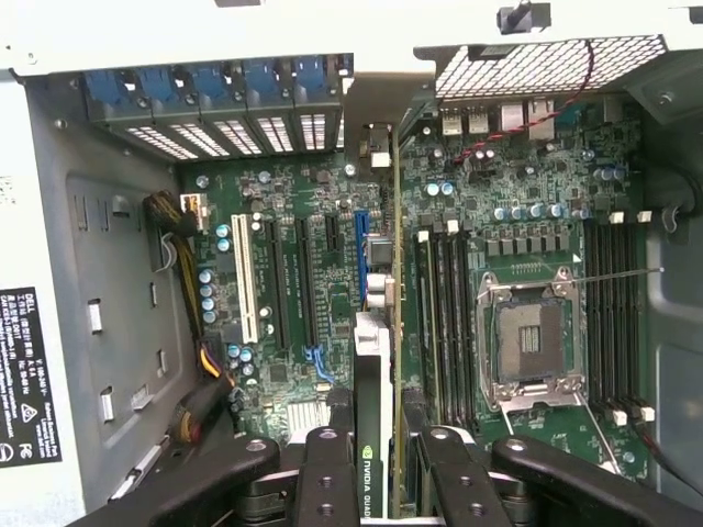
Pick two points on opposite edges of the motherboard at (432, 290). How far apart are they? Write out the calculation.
Physical size ≈ 31.5 cm
Opposite edges: (200, 290), (642, 290)
Apparent size = 642 − 200 = 442 px
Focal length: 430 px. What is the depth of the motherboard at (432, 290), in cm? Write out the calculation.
Distance from the camera = focal length × physical size ÷ apparent size = 430 × 31.5 ÷ 442 = 30.6 cm
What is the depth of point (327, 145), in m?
0.27
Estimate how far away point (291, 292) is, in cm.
30.0
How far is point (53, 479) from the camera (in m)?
0.16
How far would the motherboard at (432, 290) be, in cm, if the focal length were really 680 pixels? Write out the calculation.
Distance from the camera = focal length × physical size ÷ apparent size = 680 × 31.5 ÷ 442 = 48.5 cm
